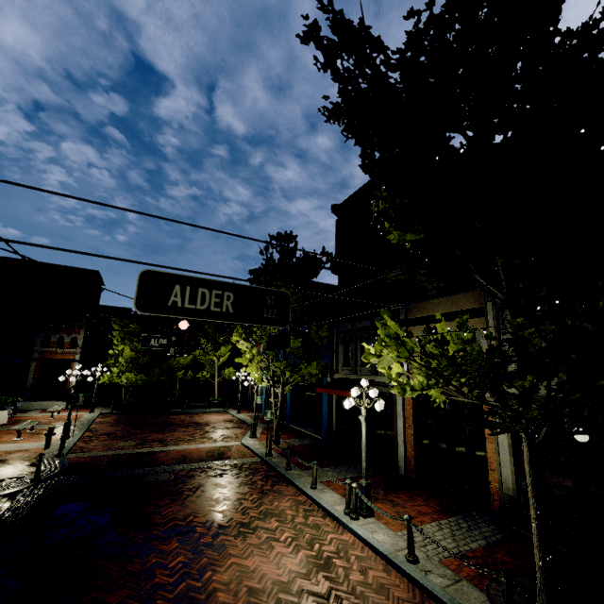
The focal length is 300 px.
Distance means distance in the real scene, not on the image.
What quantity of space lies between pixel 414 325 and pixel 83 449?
16.2 meters

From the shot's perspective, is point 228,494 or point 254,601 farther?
point 228,494

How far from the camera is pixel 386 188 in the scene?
561cm

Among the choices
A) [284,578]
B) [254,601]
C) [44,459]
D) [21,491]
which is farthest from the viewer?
[44,459]

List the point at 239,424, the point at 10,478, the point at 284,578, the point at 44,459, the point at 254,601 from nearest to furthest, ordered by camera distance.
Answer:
the point at 254,601 < the point at 284,578 < the point at 10,478 < the point at 44,459 < the point at 239,424

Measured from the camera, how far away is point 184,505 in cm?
893

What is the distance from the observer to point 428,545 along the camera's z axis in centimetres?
705

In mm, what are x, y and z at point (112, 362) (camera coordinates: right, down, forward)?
(-14969, 4815, 23891)

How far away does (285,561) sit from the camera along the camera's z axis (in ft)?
21.4

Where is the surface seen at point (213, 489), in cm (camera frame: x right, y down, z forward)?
(-297, 630, 1016)

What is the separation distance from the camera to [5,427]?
685 inches

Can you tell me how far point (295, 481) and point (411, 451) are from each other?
474 cm

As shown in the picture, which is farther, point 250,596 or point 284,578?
point 284,578

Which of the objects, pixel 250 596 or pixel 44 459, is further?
pixel 44 459

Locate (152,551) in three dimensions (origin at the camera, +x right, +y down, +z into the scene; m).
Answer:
(-3.31, 5.52, 6.68)

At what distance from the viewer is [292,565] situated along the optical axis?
6379 millimetres

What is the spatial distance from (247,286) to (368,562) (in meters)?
6.89

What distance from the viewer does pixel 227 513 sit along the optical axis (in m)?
8.52

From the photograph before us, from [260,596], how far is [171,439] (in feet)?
42.9

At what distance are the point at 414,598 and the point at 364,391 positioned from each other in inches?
178

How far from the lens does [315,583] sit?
588 centimetres

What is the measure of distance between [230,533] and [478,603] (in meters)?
5.37

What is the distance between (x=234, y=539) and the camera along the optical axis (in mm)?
7277
